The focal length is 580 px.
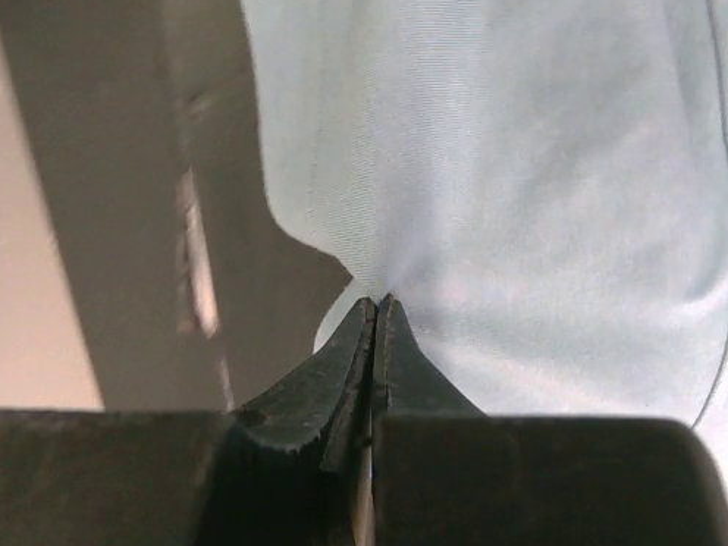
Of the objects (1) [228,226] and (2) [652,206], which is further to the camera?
(1) [228,226]

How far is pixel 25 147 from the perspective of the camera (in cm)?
20.4

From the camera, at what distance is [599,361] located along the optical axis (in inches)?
7.42

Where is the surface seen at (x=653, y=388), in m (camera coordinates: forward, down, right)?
(0.193, 0.039, 0.099)

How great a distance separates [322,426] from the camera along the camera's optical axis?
72 mm

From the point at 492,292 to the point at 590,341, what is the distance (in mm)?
38

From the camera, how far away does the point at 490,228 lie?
17.6cm

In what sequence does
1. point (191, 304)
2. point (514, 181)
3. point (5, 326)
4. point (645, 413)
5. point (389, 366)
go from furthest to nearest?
point (5, 326) > point (191, 304) > point (645, 413) > point (514, 181) > point (389, 366)

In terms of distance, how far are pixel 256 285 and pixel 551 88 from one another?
121 millimetres

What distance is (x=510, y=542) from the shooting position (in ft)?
0.10

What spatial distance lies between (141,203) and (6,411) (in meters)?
0.18

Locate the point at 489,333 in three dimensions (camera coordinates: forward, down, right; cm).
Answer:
(18.4, 1.9, 4.0)

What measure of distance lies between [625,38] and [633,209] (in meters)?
0.05

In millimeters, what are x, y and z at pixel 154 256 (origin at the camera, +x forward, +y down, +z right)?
(213, -6, -76)

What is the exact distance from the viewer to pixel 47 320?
236 mm

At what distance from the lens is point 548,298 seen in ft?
0.59

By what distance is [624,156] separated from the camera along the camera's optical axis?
0.558 feet

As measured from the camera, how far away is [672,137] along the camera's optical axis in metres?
0.17

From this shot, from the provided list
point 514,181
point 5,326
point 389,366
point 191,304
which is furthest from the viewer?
point 5,326

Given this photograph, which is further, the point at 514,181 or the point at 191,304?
the point at 191,304

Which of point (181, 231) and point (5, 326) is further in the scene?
point (5, 326)

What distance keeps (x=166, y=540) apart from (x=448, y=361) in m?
0.16

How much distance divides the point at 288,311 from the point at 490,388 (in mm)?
77
